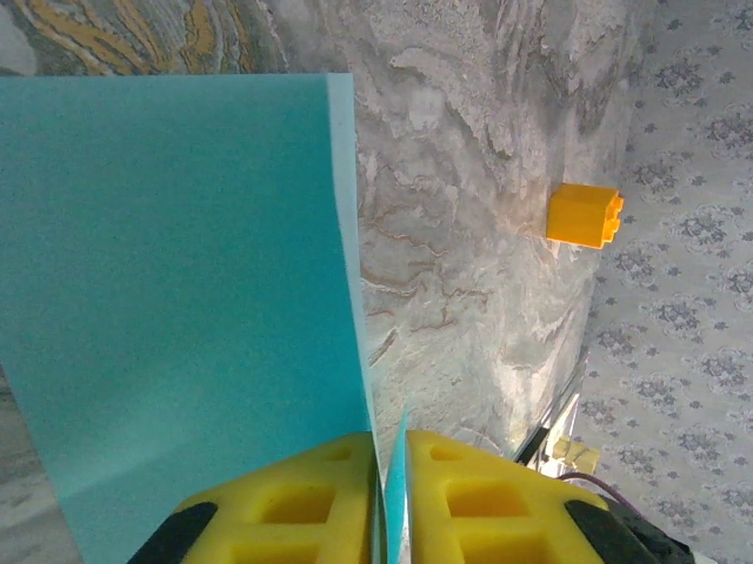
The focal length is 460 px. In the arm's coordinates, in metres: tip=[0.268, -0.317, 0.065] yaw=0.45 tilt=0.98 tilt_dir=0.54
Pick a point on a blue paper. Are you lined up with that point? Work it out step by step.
Blue paper: pixel (181, 290)
Spot straight below the gripper: (230, 380)
Gap right in the image ≈ -0.009 m
Gap up in the image ≈ 0.029 m
Image right, in the arm's axes = (cos(yaw), sin(yaw)) = (cos(0.45), sin(0.45)) = (0.900, 0.435)
Image up, in the arm's axes = (-sin(yaw), cos(yaw)) = (-0.435, 0.900)
Move = gap right · image right + gap up · image up = -0.009 · (0.900, 0.435) + 0.029 · (-0.435, 0.900) = (-0.021, 0.022) m
Target = tip + move = (0.268, -0.317) + (-0.021, 0.022) = (0.247, -0.295) m
Length of the move = √((-0.021)² + 0.022²) = 0.030 m
Lined up (within 0.02 m)? 0.030 ≥ 0.02, so no
